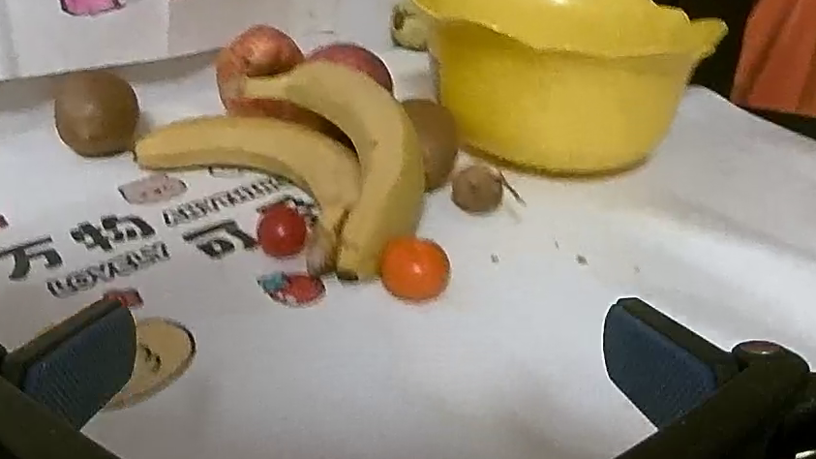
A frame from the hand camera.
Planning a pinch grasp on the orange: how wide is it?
0.032 m
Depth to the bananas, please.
0.420 m
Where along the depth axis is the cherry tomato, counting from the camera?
0.352 m
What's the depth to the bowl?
0.397 m
